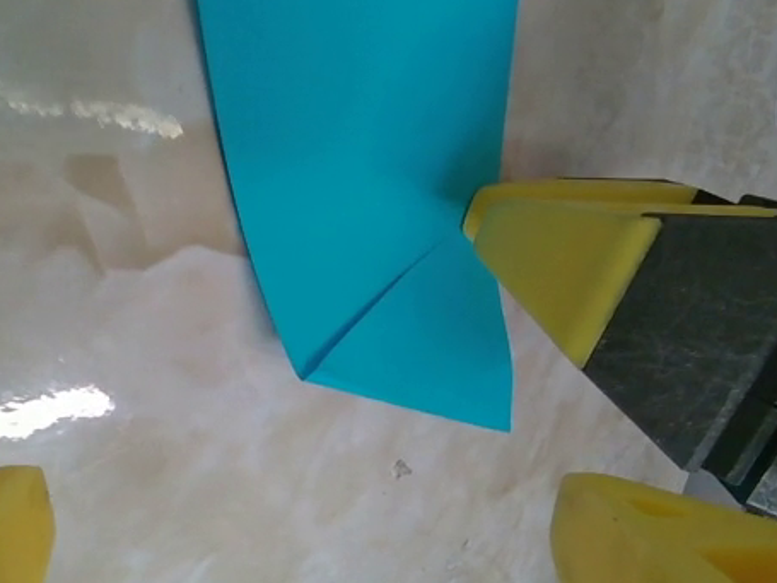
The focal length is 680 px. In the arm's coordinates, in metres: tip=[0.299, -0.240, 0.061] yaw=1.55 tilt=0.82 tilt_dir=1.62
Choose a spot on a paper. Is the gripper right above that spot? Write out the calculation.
Paper: pixel (354, 98)
Spot straight below the gripper: (114, 372)
Error right in the image ~ 0.061 m
Error up in the image ~ 0.043 m
Image right, in the arm's axes = (cos(yaw), sin(yaw)) = (cos(1.55), sin(1.55)) = (0.021, 1.000)
Image up, in the arm's axes = (-sin(yaw), cos(yaw)) = (-1.000, 0.021)
Move = error right * image right + error up * image up = 0.061 * (0.021, 1.000) + 0.043 * (-1.000, 0.021) = (-0.042, 0.062) m
New position = tip + move = (0.299, -0.240) + (-0.042, 0.062) = (0.257, -0.178) m
Length of the move = sqrt((-0.042)**2 + 0.062**2) = 0.075 m
Lined up (within 0.02 m)? 0.075 >= 0.02, so no
